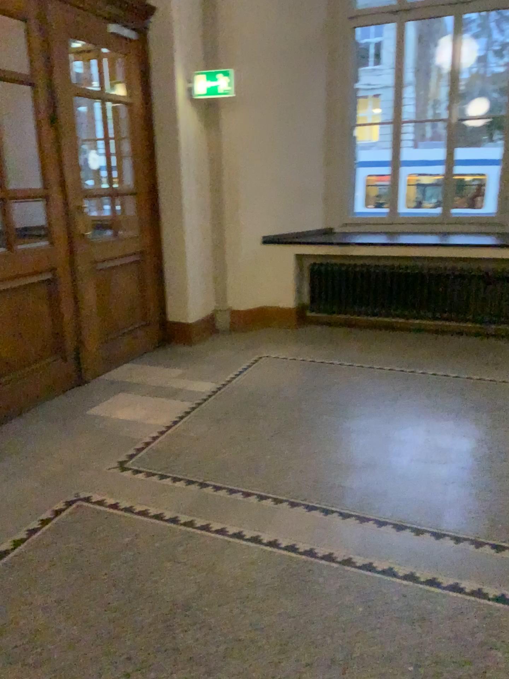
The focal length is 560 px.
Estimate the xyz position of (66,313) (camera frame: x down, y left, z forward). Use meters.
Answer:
(-0.14, 1.36, 4.07)

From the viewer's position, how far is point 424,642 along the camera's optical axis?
6.02 ft

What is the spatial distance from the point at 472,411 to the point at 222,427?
162 cm

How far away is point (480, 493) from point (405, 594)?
858 mm

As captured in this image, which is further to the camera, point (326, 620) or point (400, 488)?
point (400, 488)

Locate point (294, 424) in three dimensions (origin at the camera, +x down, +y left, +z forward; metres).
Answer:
(0.57, -0.25, 3.48)

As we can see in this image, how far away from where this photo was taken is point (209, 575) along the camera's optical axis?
2.17 metres

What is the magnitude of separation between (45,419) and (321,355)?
2267mm

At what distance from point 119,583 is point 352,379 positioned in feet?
8.27

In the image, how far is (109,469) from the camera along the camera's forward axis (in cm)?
297

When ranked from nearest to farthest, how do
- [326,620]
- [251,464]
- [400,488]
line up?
[326,620] → [400,488] → [251,464]

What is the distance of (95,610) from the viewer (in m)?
2.00

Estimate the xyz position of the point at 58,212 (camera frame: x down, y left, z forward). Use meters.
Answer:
(-0.84, 1.36, 3.91)

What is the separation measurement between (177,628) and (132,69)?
4141 millimetres

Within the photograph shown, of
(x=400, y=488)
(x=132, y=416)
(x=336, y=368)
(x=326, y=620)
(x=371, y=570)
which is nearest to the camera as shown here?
(x=326, y=620)

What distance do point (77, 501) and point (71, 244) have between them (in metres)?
2.06

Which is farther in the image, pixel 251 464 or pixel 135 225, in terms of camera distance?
pixel 135 225

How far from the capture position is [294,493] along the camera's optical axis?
2719 mm

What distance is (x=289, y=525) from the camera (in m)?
2.47

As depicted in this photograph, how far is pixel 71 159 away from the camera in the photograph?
397 cm

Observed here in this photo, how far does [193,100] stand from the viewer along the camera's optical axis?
16.3 ft

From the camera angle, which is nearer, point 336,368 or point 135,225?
point 336,368

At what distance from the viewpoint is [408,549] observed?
229 centimetres
